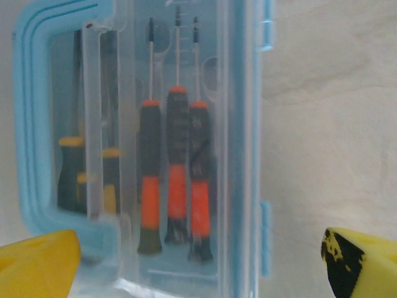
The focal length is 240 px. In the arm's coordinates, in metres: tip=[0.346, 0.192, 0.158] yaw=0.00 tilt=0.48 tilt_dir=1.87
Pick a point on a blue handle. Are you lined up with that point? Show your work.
Blue handle: at (25, 123)
Spot straight below the gripper: (221, 186)
Offset right in the image ≈ -0.089 m
Offset up in the image ≈ 0.049 m
Image right, in the arm's axes = (cos(yaw), sin(yaw)) = (cos(0.00), sin(0.00)) = (1.000, 0.000)
Image up, in the arm's axes = (-sin(yaw), cos(yaw)) = (0.000, 1.000)
Move = offset right × image right + offset up × image up = -0.089 × (1.000, 0.000) + 0.049 × (0.000, 1.000) = (-0.089, 0.049) m
Target = tip + move = (0.346, 0.192) + (-0.089, 0.049) = (0.257, 0.241) m
Length of the move = √((-0.089)² + 0.049²) = 0.102 m
Lined up (within 0.02 m)? 0.102 ≥ 0.02, so no
